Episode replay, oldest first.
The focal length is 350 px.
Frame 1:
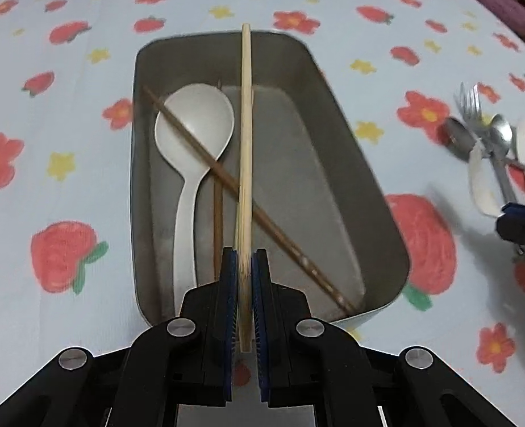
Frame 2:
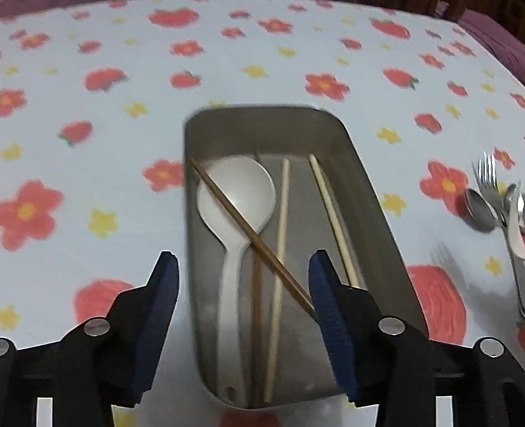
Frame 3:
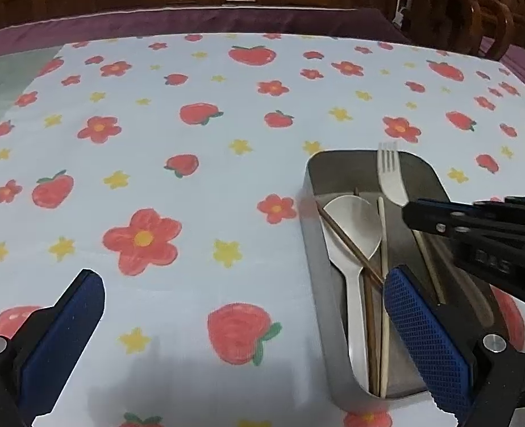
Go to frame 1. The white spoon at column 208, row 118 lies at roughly 22 centimetres from the camera.
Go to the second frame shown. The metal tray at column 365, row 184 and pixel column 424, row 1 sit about 72 centimetres from each other.
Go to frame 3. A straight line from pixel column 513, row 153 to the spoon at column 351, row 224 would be 34 centimetres long.
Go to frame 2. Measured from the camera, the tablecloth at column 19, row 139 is 29 centimetres away.
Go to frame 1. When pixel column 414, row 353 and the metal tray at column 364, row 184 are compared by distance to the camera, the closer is pixel column 414, row 353.
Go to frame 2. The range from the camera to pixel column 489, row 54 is 56 centimetres.
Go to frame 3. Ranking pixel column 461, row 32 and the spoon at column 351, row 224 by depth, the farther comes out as pixel column 461, row 32.
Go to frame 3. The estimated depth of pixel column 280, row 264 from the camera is 29 centimetres.
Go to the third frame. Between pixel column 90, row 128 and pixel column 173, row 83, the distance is 14 centimetres.
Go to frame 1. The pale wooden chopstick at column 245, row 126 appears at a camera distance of 17 centimetres.
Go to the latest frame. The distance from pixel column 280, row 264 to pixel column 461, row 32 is 83 centimetres.
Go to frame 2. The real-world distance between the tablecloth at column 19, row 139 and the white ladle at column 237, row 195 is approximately 24 centimetres.
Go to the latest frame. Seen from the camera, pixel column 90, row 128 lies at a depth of 39 centimetres.
